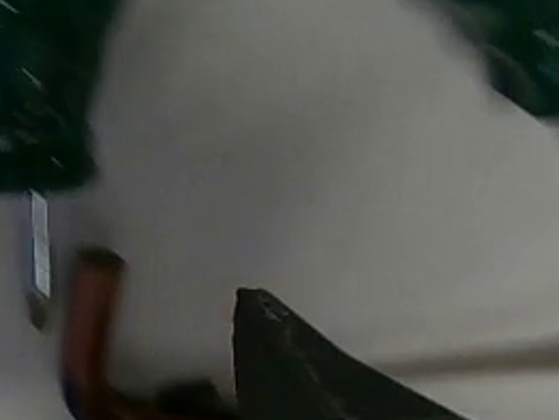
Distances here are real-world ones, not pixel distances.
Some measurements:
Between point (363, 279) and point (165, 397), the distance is 5.3 cm.
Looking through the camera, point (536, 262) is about 20.8 cm away.
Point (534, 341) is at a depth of 21.8 cm.
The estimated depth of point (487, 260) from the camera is 20.4 cm.
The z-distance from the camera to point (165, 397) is 19.8 cm.
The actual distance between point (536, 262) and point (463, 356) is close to 2.8 cm.
